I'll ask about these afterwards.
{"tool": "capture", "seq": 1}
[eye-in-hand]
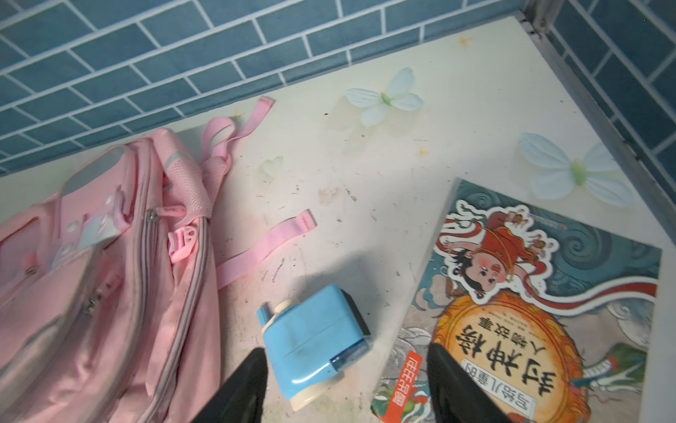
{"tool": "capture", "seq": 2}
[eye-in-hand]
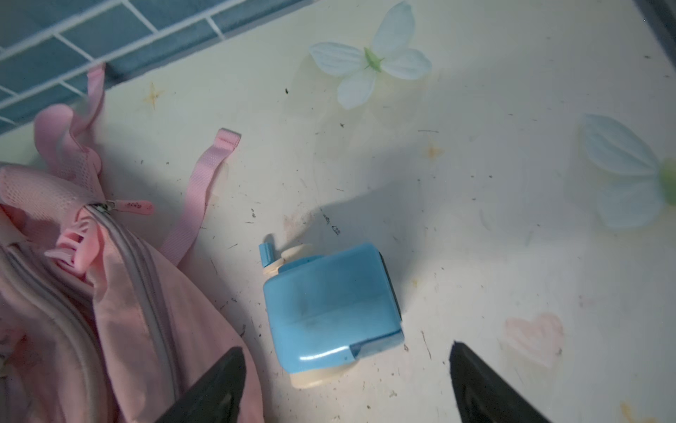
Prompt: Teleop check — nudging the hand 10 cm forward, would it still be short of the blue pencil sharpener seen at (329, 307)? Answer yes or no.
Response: No

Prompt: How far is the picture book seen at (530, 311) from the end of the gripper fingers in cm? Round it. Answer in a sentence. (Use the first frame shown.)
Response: The fingertips are 21 cm from the picture book seen at (530, 311).

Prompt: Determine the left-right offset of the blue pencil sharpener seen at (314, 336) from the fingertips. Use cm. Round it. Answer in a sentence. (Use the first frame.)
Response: It's 2 cm left.

